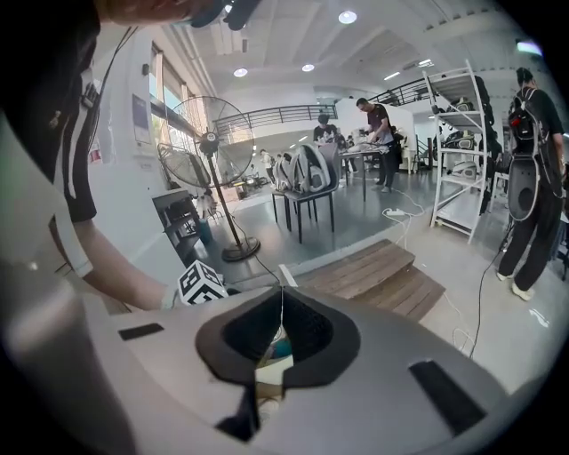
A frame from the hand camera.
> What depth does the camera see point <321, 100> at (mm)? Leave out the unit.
4807
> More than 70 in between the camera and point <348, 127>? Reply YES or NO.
YES
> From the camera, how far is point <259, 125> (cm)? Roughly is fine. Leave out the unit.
475
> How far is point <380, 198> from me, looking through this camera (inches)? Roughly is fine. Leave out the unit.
70
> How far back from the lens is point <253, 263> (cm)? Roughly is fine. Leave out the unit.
110
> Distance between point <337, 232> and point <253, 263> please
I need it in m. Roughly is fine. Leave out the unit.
0.83
